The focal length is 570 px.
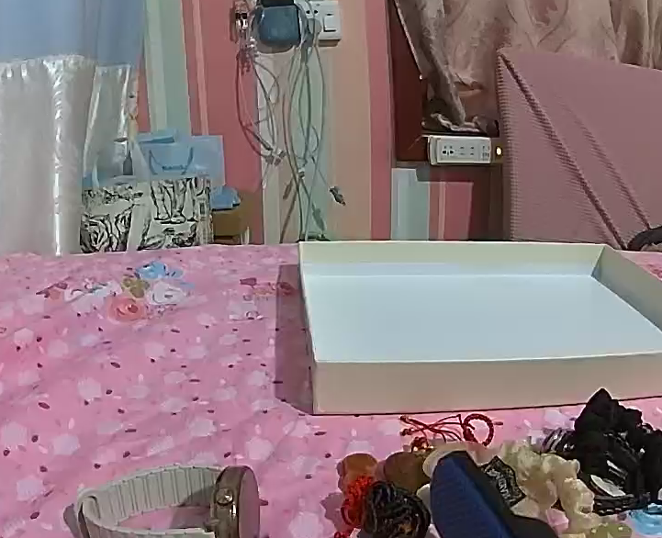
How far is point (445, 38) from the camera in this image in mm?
1156

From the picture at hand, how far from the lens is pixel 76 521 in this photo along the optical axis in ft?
0.69

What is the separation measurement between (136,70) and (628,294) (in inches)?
41.61

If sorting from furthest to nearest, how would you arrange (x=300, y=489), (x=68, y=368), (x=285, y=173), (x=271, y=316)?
(x=285, y=173), (x=271, y=316), (x=68, y=368), (x=300, y=489)

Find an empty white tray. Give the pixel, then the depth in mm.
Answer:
(526, 374), 315 mm

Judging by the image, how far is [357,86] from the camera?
1192mm

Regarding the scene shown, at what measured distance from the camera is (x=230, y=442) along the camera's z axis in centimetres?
28.1

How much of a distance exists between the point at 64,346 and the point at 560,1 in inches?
50.45

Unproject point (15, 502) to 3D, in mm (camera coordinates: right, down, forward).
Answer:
(-139, 107, 212)

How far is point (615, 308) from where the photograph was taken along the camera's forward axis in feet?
1.56

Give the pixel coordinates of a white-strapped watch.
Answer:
[168,530]

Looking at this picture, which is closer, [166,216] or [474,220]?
[166,216]

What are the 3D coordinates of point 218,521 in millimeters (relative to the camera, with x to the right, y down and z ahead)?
(-37, 90, 185)

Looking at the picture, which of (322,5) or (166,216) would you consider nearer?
(166,216)

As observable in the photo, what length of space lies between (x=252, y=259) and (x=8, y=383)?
11.90 inches

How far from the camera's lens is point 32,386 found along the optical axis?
0.990 ft

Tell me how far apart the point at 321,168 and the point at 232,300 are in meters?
0.81

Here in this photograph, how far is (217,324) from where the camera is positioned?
0.42 meters

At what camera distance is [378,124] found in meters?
1.22
